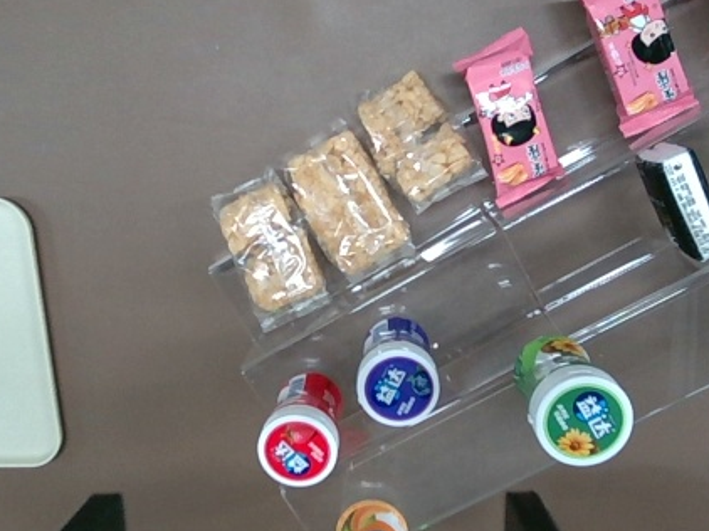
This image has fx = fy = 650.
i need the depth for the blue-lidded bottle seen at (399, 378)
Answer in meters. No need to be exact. 0.43
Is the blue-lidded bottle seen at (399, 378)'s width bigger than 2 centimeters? Yep
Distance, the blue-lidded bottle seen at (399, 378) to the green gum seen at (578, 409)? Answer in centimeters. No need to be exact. 12
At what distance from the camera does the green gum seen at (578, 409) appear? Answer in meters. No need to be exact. 0.36
